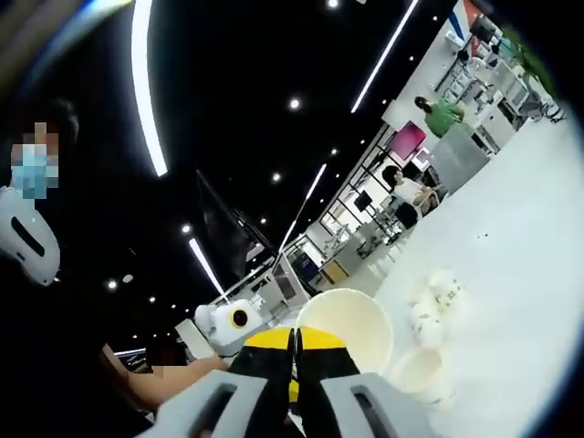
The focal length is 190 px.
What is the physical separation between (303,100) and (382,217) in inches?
140.35

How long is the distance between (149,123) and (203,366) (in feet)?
5.72

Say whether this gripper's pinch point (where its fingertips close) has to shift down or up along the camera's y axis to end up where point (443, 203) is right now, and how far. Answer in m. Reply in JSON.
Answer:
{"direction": "up", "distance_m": 0.241}

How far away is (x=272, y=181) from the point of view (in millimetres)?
3816

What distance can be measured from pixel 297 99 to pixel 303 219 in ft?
12.98

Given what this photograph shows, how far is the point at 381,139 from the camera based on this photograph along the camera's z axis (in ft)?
15.15

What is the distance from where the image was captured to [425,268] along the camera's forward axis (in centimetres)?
52.8

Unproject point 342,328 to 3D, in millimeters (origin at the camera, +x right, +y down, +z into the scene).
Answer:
(40, 76, 140)

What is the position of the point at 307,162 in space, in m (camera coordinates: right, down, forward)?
(0.331, -1.607, 4.068)

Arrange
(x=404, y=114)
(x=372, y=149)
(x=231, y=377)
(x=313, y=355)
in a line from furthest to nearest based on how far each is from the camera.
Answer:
(x=372, y=149)
(x=404, y=114)
(x=313, y=355)
(x=231, y=377)

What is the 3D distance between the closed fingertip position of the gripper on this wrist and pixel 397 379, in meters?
0.19

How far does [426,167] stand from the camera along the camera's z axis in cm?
222.1

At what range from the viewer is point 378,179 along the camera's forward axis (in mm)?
5021

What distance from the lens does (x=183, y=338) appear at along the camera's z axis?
5.13m

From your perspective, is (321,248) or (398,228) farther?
(321,248)

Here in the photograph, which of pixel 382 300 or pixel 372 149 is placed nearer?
pixel 382 300

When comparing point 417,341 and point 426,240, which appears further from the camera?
point 426,240

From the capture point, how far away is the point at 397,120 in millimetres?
3650

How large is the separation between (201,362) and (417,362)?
0.33 metres

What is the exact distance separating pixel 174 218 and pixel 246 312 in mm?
3037

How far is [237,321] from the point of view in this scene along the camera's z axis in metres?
0.23

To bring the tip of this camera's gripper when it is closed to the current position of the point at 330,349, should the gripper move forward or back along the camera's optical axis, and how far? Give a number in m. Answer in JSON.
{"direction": "back", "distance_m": 0.049}

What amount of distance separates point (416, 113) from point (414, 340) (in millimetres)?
5014

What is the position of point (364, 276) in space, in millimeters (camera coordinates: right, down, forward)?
(1584, 911, 4001)

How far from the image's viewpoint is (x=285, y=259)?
760 mm

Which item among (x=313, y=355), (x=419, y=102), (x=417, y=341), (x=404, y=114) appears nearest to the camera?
(x=313, y=355)

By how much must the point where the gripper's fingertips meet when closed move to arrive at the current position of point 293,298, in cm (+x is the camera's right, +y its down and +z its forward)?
(-1.0, 23.7, 72.2)
